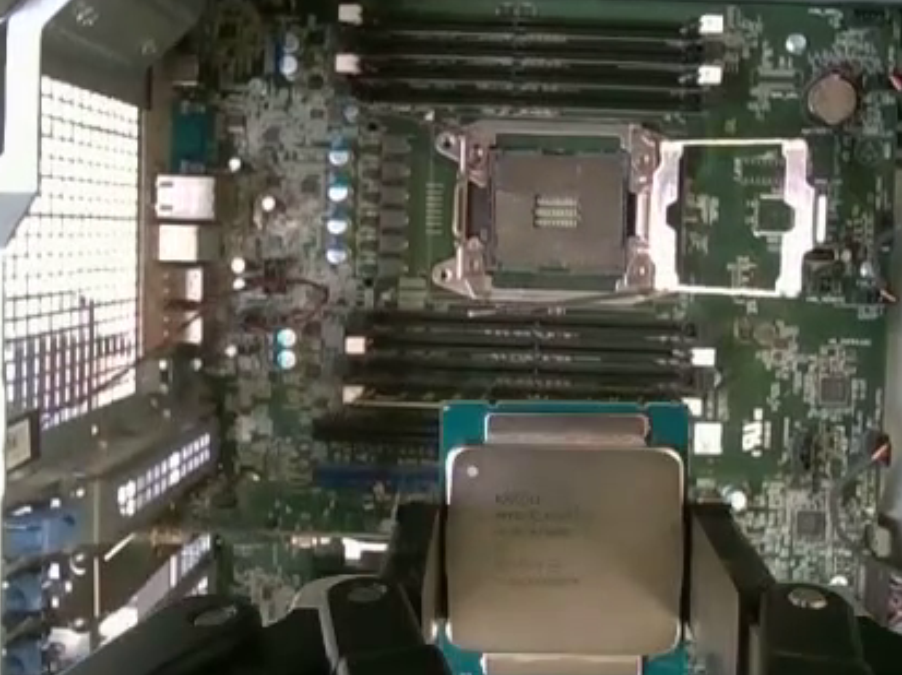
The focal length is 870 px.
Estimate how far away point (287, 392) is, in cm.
37.4
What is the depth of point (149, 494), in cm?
30.5
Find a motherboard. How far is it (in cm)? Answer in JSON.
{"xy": [483, 195], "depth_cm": 36.8}
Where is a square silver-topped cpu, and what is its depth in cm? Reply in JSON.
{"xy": [562, 531], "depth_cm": 15.8}
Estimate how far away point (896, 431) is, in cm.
38.6
